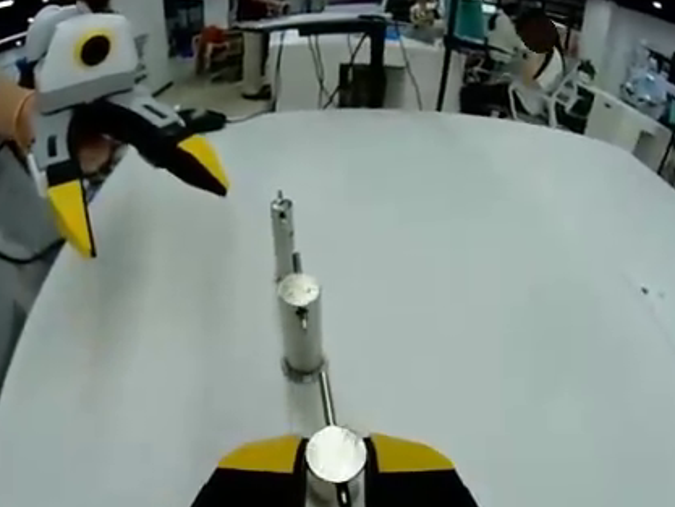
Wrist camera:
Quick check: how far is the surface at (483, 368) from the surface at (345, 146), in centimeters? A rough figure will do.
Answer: 33 centimeters
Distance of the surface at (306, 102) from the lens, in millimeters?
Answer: 1912 millimeters
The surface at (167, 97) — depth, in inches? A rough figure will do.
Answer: 145 inches
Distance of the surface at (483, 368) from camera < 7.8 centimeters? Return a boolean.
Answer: False
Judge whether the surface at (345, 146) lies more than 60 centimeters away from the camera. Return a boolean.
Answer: False
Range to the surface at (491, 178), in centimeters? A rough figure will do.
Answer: 39 centimeters
